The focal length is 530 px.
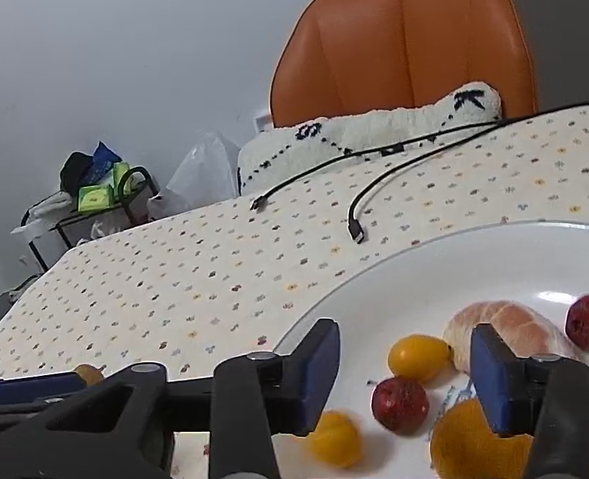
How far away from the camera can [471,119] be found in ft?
2.260

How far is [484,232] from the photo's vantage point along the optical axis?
273 millimetres

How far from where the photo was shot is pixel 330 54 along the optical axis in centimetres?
89.9

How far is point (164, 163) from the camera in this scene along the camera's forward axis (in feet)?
6.654

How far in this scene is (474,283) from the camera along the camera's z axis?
0.269 m

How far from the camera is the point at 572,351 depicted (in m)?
0.205

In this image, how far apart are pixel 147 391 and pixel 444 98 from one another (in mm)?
742

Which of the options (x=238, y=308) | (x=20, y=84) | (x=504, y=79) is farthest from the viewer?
(x=20, y=84)

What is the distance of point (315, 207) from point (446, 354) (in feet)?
0.860

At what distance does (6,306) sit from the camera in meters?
2.609

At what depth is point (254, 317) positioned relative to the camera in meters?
0.369

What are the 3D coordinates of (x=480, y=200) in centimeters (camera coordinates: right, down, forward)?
(13.6, -2.8, 37.5)

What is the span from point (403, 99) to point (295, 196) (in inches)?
17.15

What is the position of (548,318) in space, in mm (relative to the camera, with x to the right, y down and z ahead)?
(122, 40, 237)

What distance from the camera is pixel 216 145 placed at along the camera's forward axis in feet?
5.628

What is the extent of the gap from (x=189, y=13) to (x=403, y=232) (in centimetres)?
158.7

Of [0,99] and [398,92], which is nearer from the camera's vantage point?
[398,92]

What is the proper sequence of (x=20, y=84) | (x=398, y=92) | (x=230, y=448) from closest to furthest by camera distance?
(x=230, y=448) → (x=398, y=92) → (x=20, y=84)

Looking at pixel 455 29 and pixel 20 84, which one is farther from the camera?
pixel 20 84

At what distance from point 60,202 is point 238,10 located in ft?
3.377

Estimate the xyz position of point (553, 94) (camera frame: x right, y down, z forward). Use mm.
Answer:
(833, -472, 1551)

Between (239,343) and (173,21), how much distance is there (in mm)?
1651

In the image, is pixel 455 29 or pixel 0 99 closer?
pixel 455 29
